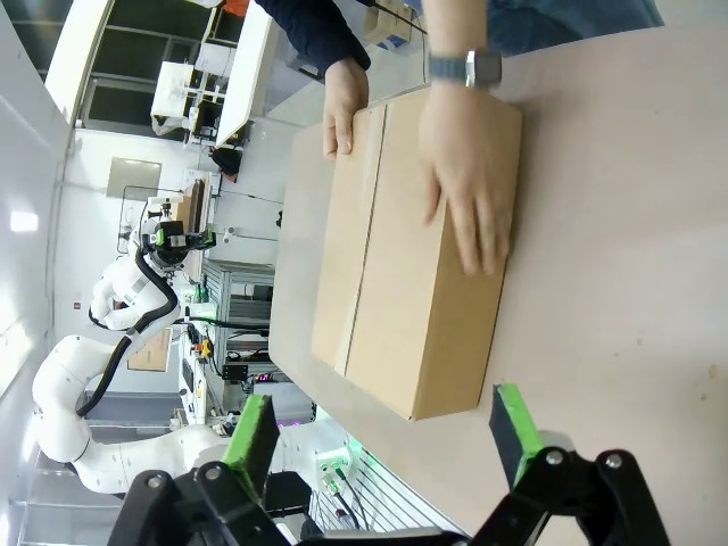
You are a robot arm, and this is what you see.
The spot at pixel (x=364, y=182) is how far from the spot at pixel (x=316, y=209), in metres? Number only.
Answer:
0.37
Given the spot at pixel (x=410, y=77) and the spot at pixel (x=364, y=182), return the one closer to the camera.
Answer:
spot at pixel (x=364, y=182)
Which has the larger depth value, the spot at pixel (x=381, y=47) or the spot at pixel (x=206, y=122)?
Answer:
spot at pixel (x=206, y=122)
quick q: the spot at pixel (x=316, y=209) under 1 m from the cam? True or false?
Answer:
True.
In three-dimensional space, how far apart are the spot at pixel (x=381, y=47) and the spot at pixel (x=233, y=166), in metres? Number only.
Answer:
2.88
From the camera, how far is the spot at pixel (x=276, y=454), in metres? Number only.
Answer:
0.84
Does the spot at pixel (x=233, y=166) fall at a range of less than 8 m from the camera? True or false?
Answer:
True.
